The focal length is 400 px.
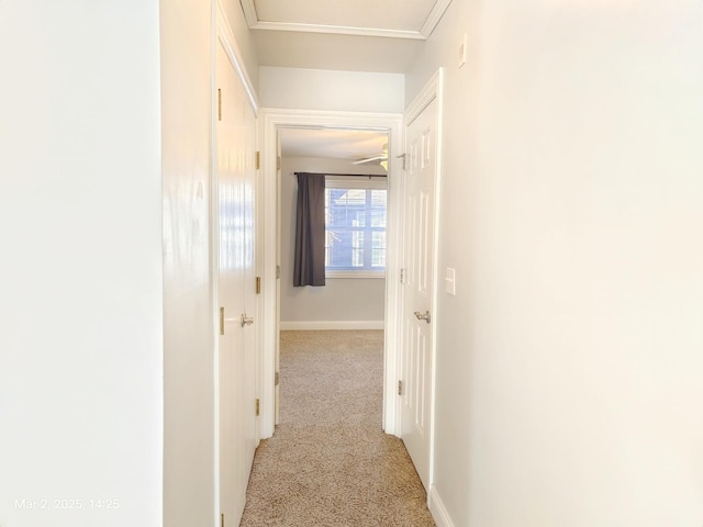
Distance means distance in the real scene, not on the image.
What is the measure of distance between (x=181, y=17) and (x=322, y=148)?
3820 mm

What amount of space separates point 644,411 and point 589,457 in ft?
0.70

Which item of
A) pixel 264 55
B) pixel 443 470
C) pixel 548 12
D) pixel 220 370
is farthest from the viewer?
pixel 264 55

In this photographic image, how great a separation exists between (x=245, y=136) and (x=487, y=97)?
117cm

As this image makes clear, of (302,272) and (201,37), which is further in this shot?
(302,272)

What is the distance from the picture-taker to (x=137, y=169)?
796mm

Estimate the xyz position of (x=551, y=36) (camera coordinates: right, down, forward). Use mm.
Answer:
(523, -591, 1040)

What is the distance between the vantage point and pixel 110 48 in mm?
776

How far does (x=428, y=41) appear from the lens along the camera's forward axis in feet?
6.89

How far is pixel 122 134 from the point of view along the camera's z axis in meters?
0.79

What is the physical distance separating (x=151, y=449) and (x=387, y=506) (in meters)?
1.54

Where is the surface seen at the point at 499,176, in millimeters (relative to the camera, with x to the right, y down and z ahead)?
(491, -290, 1326)

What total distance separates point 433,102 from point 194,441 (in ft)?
5.91

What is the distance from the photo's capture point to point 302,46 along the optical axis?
2.26m

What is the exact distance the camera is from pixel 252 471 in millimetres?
2244

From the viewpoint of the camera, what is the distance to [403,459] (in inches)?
94.7

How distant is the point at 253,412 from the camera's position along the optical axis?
2.32 metres

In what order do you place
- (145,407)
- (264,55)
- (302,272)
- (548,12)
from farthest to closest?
(302,272) → (264,55) → (548,12) → (145,407)

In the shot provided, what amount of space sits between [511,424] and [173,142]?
4.02 feet

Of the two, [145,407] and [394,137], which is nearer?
[145,407]

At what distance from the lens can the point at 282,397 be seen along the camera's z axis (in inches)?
129

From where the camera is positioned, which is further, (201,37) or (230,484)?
(230,484)

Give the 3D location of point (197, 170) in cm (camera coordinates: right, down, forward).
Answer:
(-43, -26, 112)
